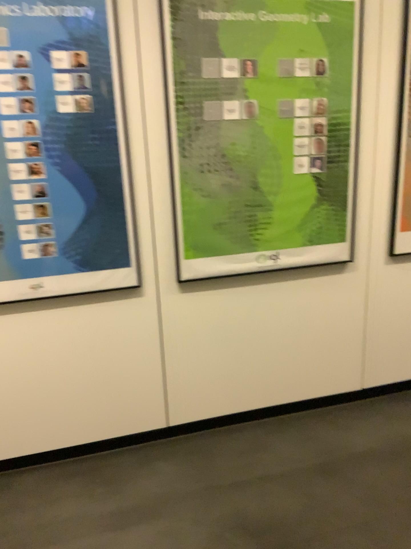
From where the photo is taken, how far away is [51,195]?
1902mm

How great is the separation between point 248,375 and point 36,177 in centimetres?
142

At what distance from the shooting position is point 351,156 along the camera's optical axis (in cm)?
224

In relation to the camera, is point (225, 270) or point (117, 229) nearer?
point (117, 229)

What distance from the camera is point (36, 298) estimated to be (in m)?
2.00

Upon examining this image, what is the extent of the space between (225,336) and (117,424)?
0.69 metres

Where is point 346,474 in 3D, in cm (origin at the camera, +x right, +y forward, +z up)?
(64, 206, -92)

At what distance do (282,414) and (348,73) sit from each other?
5.78 feet

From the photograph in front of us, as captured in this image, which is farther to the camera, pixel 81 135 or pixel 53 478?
pixel 53 478

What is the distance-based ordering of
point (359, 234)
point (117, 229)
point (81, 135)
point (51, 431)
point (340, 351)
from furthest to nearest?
point (340, 351)
point (359, 234)
point (51, 431)
point (117, 229)
point (81, 135)

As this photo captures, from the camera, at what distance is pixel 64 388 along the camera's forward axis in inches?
84.8

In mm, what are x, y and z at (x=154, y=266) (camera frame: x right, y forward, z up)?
(-234, 2127, 12)

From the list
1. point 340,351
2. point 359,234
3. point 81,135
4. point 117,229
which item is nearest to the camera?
point 81,135

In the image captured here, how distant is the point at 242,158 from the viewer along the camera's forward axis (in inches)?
82.0

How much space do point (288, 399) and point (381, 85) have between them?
1671 millimetres

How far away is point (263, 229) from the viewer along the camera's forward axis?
220cm

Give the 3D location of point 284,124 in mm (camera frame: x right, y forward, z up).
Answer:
(367, 2096, 658)

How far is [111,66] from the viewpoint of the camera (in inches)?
72.4

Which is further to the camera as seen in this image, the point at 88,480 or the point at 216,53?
the point at 88,480

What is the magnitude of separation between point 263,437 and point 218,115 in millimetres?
1580

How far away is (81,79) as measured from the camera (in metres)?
1.82

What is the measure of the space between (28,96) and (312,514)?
2006 mm

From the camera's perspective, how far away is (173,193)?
205 cm
